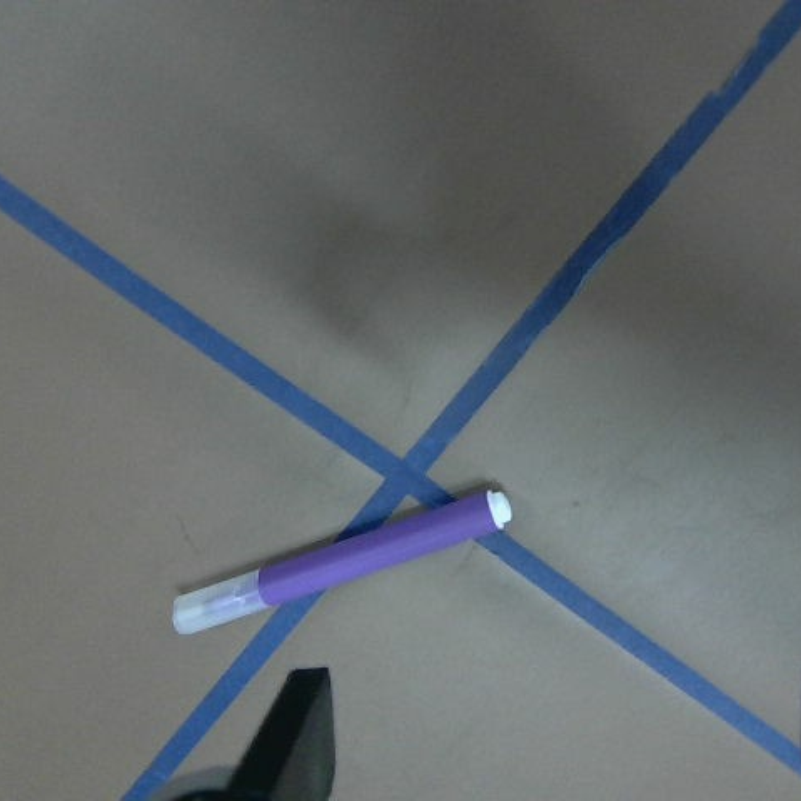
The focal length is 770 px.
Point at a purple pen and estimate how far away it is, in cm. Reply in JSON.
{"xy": [478, 516], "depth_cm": 28.0}
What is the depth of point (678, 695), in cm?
31.6
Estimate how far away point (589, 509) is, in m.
0.29
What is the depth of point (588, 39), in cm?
25.0
